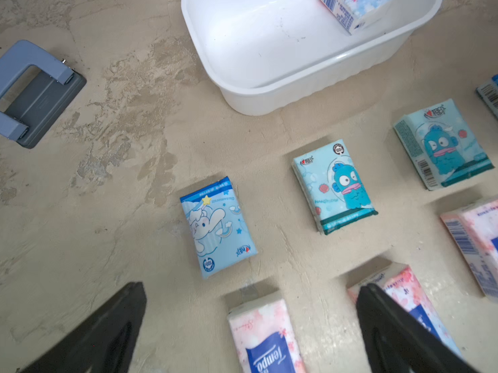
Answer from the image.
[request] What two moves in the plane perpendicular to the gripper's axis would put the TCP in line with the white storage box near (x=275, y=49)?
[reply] right by 2.8 centimeters, up by 8.3 centimeters
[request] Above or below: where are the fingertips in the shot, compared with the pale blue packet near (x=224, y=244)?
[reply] below
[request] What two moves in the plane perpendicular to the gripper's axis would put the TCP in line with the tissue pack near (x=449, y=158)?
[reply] right by 18.0 centimeters, up by 0.2 centimeters
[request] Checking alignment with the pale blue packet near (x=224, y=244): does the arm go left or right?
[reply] left
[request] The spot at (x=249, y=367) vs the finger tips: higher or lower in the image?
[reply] lower
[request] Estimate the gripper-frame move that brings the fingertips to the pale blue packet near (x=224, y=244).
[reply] left by 2.5 centimeters, down by 5.8 centimeters, forward by 8.4 centimeters
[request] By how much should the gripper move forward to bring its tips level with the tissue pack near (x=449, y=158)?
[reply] approximately 12.4 centimeters
